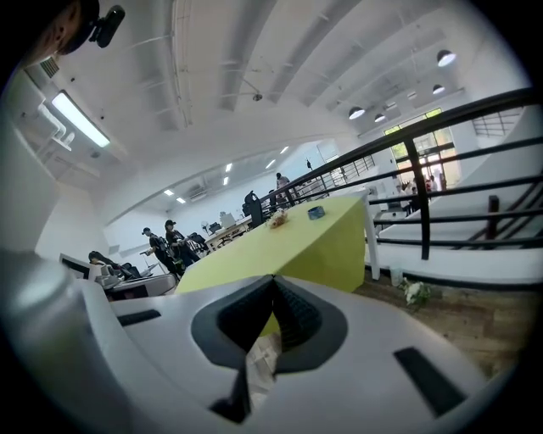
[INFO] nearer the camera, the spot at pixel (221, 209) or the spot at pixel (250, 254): the spot at pixel (250, 254)
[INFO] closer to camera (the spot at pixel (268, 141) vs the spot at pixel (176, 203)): the spot at pixel (268, 141)
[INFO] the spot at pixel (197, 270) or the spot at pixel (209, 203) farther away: the spot at pixel (209, 203)
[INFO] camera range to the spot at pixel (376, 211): 5.4 metres
